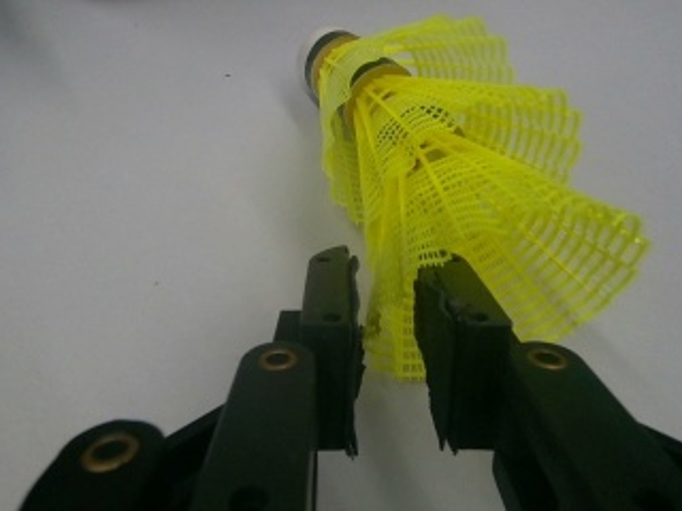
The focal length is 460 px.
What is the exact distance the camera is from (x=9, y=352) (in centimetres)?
12.2

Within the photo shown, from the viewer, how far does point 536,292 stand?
0.438 feet

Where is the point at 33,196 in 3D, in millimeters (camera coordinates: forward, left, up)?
(150, 100, 19)

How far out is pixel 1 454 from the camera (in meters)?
0.108

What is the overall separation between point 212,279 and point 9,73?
5.05 inches

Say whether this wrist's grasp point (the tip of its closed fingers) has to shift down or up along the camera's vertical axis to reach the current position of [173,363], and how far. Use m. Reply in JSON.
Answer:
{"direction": "down", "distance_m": 0.022}

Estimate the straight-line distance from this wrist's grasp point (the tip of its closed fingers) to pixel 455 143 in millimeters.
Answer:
38

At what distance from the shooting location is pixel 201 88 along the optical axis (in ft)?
0.609

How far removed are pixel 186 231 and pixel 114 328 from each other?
37mm

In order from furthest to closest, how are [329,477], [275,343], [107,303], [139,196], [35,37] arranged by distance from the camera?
[35,37], [139,196], [107,303], [329,477], [275,343]

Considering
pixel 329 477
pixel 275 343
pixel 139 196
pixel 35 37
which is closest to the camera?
pixel 275 343

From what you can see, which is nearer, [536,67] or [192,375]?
[192,375]

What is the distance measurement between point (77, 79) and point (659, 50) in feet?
0.892

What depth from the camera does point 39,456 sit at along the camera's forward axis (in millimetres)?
109

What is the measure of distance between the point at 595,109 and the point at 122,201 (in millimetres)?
194

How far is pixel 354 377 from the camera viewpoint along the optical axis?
8.0 centimetres

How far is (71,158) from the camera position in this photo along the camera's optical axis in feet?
0.525

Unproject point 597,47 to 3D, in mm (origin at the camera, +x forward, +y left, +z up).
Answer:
(228, -128, 103)

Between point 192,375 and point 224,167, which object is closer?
point 192,375

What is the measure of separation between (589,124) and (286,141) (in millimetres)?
127

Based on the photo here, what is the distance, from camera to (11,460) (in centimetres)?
10.8

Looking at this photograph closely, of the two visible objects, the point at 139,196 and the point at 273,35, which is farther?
the point at 273,35

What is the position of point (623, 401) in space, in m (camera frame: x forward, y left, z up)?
(0.128, -0.079, -0.041)

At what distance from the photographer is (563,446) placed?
5.3cm

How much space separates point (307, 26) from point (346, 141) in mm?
124

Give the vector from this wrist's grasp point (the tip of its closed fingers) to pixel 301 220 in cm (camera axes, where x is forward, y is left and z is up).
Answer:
(4.1, 2.3, 1.8)

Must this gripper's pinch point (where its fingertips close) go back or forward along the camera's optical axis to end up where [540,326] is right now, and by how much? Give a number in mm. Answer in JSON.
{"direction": "forward", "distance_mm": 21}
